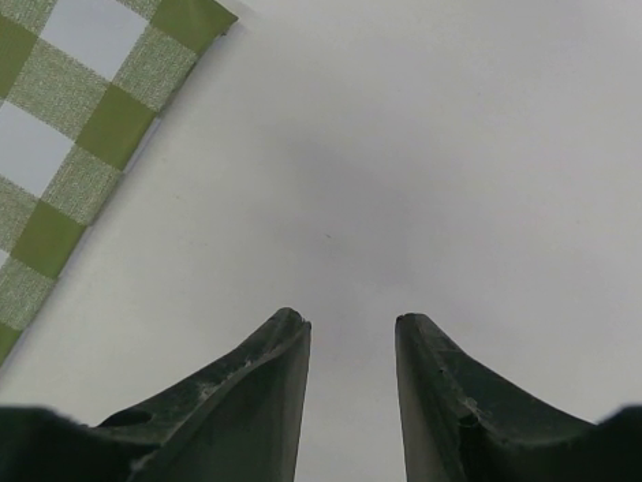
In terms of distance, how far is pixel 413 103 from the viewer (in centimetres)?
22.4

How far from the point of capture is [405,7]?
210 mm

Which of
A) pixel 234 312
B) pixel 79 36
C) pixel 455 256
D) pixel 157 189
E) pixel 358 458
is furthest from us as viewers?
pixel 358 458

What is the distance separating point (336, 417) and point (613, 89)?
0.21 meters

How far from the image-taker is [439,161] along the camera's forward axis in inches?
9.33

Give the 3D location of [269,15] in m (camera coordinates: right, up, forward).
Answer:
(-0.018, 0.082, 0.198)

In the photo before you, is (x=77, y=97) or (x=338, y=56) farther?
(x=338, y=56)

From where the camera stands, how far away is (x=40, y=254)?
198mm

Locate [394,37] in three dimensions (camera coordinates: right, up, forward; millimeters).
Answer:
(29, 80, 213)

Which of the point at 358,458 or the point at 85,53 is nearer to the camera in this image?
the point at 85,53

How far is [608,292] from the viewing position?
0.965 ft

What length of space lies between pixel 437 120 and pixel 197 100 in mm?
100

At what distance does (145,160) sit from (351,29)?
0.303ft

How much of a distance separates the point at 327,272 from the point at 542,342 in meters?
0.14

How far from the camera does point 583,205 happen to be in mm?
268

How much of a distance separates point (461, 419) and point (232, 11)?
170 millimetres

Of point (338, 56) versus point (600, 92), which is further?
point (600, 92)

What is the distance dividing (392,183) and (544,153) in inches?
3.10

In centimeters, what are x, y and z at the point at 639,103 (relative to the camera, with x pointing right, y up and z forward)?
(15.9, 6.9, 25.7)

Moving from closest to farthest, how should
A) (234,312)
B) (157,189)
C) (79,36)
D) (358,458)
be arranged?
1. (79,36)
2. (157,189)
3. (234,312)
4. (358,458)

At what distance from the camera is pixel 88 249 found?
20.9 cm

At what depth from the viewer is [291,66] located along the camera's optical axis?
0.676 ft

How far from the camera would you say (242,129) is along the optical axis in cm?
20.9
